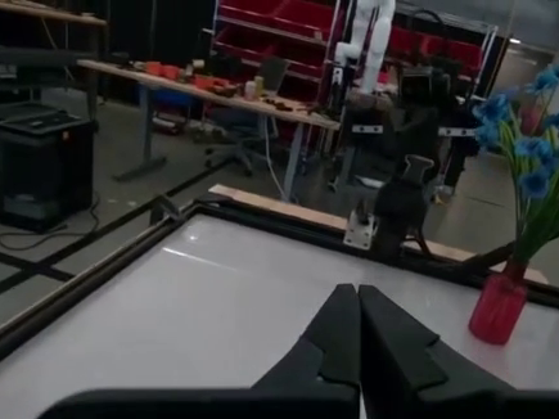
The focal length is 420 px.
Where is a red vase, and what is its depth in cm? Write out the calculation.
Location: (500, 306)
Endpoints: (485, 341), (517, 263)
Apparent size = sqrt((517 - 485)^2 + (341 - 263)^2) = 84 px
True size: about 12.5 cm
Distance = focal length * true size / apparent size = 420 * 12.5 / 84 = 62.5 cm
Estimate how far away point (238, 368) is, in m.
0.457
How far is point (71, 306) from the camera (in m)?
0.486
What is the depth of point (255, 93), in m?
3.056
